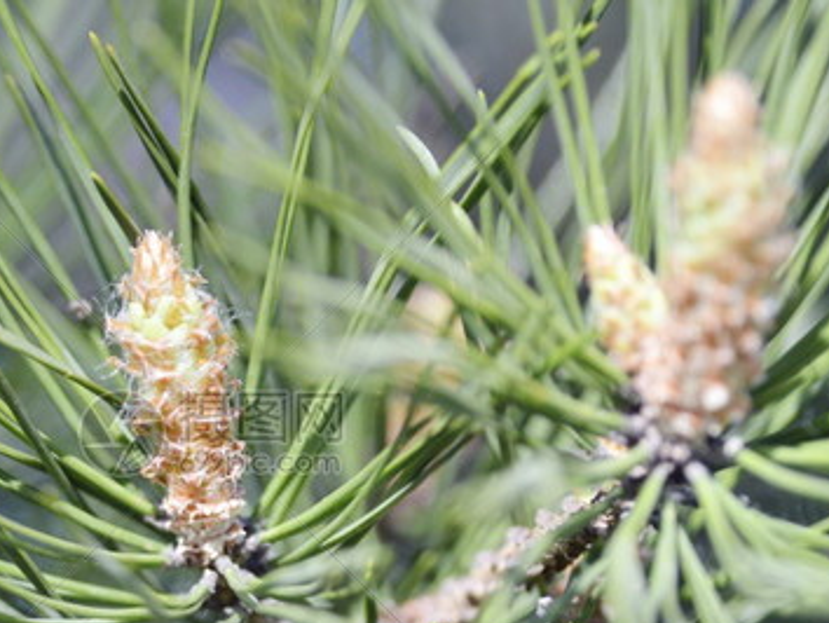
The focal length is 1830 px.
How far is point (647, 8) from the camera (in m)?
0.225
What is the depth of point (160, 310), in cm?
23.5
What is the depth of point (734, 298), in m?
0.204
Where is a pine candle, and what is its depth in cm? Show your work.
Position in the image: (699, 275)
Endpoints: (666, 434), (741, 78)
Span in the image = sqrt((741 - 666)**2 + (434 - 78)**2) = 364 px
Actual span ~ 4.1 cm
Distance = focal length * actual span / span in the image = 1830 * 4.1 / 364 = 20.6 cm
